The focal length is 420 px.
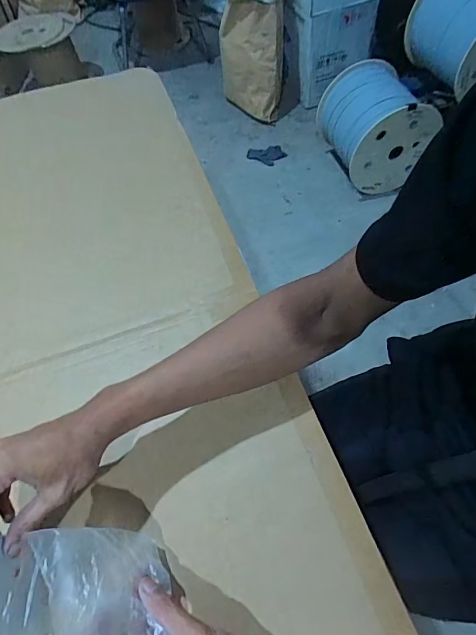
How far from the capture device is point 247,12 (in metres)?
1.64

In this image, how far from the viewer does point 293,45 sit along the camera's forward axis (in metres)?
1.83

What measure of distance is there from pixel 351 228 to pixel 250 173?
490mm

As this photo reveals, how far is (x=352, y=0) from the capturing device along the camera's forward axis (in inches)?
66.32

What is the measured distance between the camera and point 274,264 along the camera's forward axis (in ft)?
4.79

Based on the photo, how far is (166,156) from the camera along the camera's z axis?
2.350ft

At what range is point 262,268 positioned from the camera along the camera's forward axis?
4.818ft

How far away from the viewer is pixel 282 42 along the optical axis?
1.80m

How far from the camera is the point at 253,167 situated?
1.75 m

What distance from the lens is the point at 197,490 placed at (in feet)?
1.38

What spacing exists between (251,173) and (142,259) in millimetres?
1263

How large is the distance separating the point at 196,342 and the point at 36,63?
2.27 meters

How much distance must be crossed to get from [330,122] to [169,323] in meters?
1.36

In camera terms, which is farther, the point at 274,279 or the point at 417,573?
the point at 274,279

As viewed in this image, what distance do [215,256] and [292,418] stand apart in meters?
0.25

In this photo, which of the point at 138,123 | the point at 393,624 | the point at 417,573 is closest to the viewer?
the point at 393,624

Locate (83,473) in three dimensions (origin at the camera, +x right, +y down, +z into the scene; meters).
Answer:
(-0.130, 0.131, 0.356)

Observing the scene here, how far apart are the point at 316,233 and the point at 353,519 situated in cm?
125.6

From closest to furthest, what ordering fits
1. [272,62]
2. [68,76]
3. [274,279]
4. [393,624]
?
[393,624] < [274,279] < [272,62] < [68,76]

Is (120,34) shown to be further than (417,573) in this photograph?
Yes

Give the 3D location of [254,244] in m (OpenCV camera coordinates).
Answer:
(0.060, -0.265, 1.535)

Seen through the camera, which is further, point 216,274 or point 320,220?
point 320,220

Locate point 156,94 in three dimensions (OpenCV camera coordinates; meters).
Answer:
(-0.151, -0.415, 0.784)
